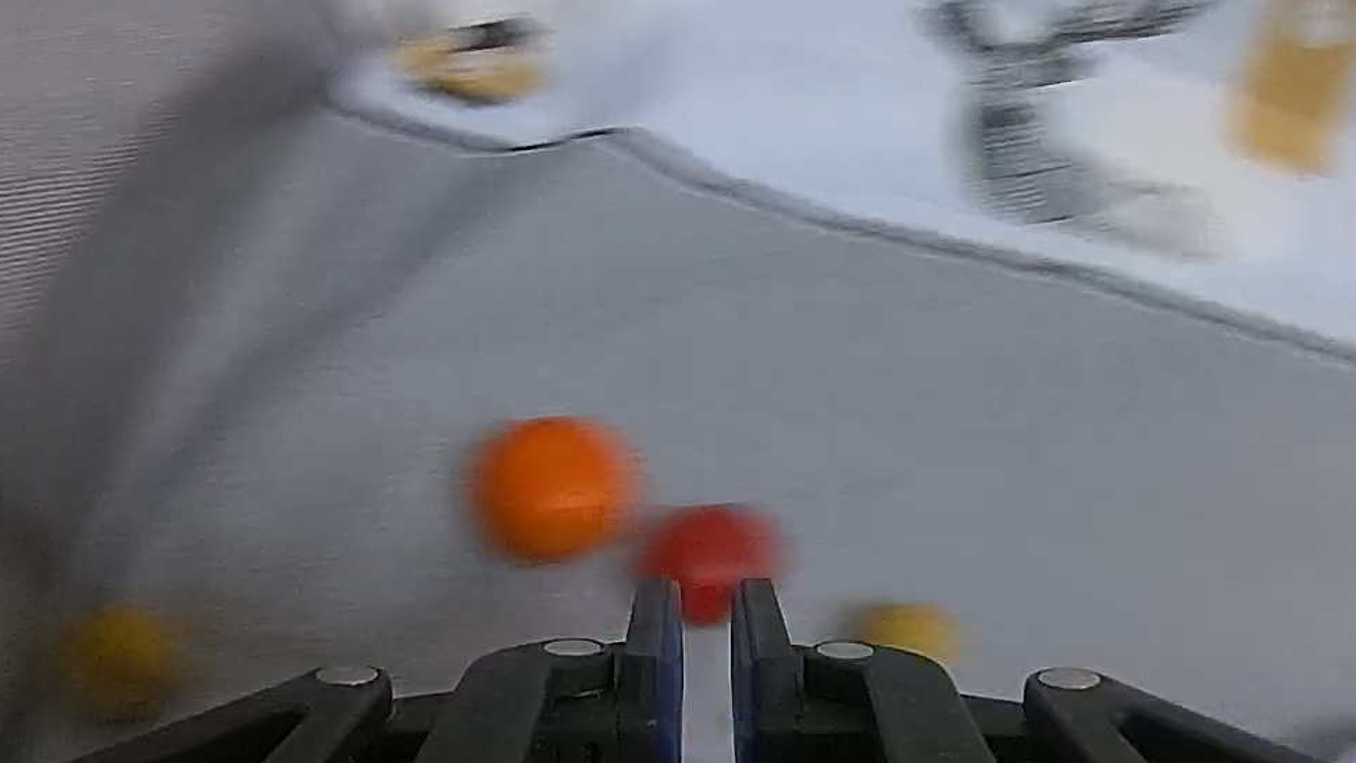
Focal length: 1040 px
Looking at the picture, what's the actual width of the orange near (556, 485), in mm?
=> 43 millimeters
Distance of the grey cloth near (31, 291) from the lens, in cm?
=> 17.6 centimeters
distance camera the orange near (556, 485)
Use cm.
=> 25.6 centimeters
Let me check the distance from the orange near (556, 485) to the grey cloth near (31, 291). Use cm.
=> 13.4 centimeters
